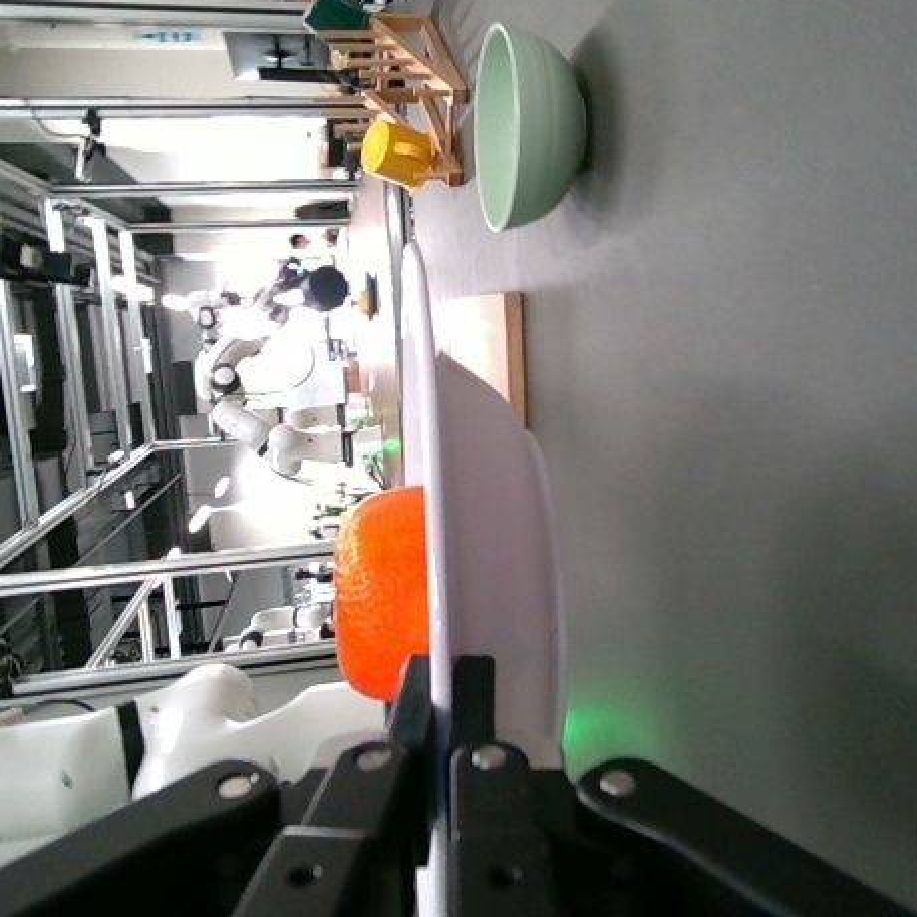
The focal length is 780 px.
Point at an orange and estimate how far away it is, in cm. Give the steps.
Pixel: (384, 627)
Edges: (382, 492), (382, 699)
Size in the image = 699 - 492 = 207 px
Physical size ≈ 6.1 cm
Distance = focal length · physical size / size in the image = 780 · 6.1 / 207 = 23.0 cm
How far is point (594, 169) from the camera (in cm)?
50.4
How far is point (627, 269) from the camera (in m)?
0.466
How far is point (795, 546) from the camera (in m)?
0.311
